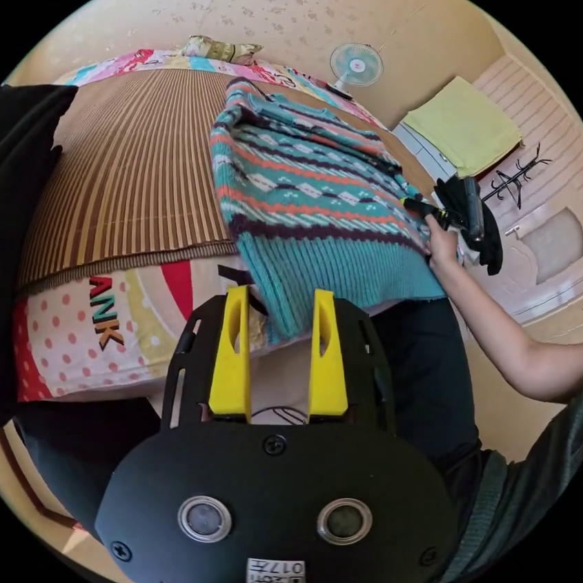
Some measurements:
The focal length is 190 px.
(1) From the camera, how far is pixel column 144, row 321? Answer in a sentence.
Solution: I'd estimate 15.6 cm.
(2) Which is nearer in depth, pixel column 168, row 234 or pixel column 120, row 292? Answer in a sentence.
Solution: Pixel column 120, row 292 sits closer.
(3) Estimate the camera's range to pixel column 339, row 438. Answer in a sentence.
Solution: Its depth is about 4.7 cm.
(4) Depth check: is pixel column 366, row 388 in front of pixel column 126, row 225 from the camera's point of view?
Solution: Yes
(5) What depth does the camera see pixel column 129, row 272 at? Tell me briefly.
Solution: Looks like 15.6 cm.
